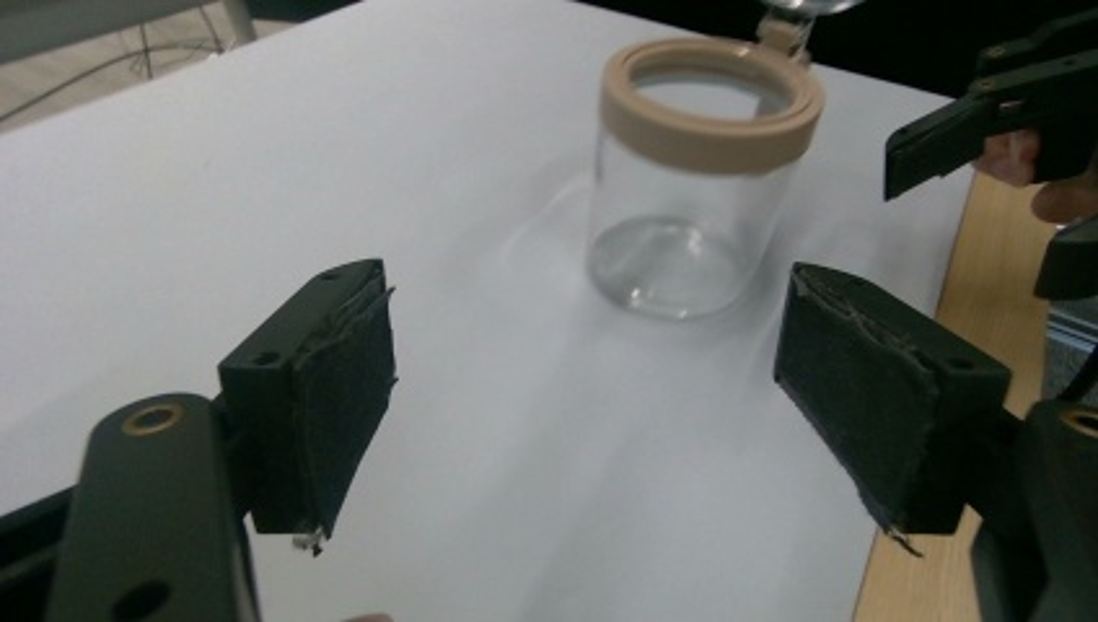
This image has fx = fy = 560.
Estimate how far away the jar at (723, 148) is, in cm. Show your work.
True size ≈ 7.3 cm
Edges: (599, 110), (794, 171)
Apparent size = sqrt((794 - 599)^2 + (171 - 110)^2) = 204 px
Depth = focal length * true size / apparent size = 560 * 7.3 / 204 = 20.0 cm
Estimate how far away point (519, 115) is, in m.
0.372
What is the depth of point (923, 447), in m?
0.073
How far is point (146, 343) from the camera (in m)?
0.234
